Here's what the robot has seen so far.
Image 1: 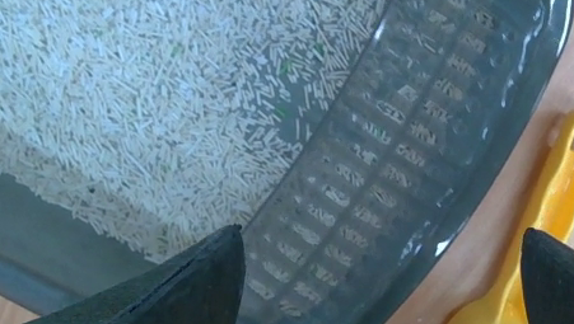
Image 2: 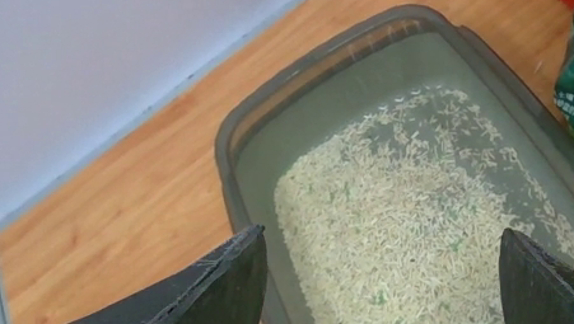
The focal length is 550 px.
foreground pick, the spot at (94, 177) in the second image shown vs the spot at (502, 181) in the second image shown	the spot at (502, 181) in the second image shown
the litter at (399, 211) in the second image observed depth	47.0 centimeters
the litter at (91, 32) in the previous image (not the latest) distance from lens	29.1 centimeters
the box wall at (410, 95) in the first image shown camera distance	21.3 centimeters
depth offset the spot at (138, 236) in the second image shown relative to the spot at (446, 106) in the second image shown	10.7 centimeters
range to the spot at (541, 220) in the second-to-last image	26.0 centimeters
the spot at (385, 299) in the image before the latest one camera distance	22.4 centimeters
